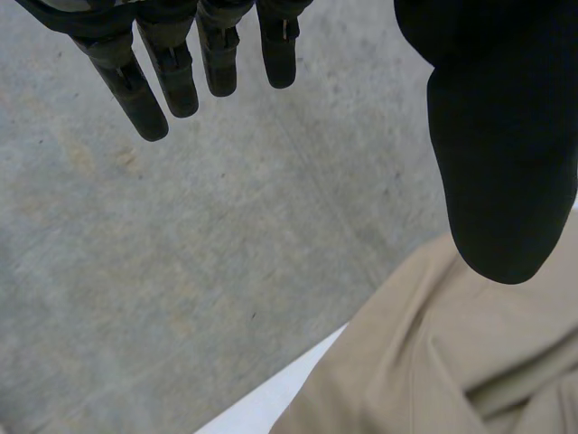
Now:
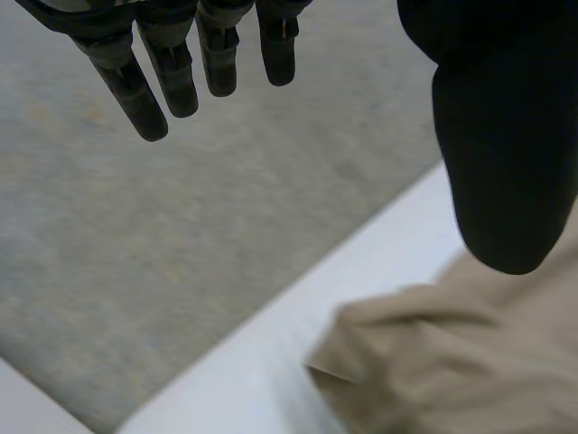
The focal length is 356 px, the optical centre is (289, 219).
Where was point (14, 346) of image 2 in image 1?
[0, 394]
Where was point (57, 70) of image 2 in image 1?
[101, 120]
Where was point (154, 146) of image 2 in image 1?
[179, 196]
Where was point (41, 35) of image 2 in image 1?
[94, 91]
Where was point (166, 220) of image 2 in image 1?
[181, 270]
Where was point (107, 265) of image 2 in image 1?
[114, 311]
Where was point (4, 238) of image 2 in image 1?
[18, 273]
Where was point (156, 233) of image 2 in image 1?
[169, 283]
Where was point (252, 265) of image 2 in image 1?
[263, 326]
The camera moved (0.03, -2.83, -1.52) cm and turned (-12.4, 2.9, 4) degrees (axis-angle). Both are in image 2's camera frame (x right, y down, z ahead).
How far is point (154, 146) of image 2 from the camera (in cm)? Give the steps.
In image 1: (179, 196)
Lens distortion: small
Corrected for the turn = (179, 196) rotated by (12.4, -2.9, -4) degrees = (150, 124)
Shift in y = 124 - 146 = -22 px
Pixels from centre = 124 - 219 = -95 px
Depth = (focal length * move down - pixels from centre * move ahead) / shift = (356 * (-2.83) - (-95) * (-1.52)) / (-22) = (-1007.48 - 144.4) / (-22) = -1151.88 / (-22) = 52.4 cm
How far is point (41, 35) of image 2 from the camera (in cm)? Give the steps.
In image 1: (94, 91)
Lens distortion: small
Corrected for the turn = (94, 91) rotated by (12.4, -2.9, -4) degrees = (34, 6)
Shift in y = 6 - 35 = -29 px
Pixels from centre = 6 - 219 = -213 px
Depth = (focal length * move down - pixels from centre * move ahead) / shift = (356 * (-2.83) - (-213) * (-1.52)) / (-29) = (-1007.48 - 323.76) / (-29) = -1331.24 / (-29) = 45.9 cm
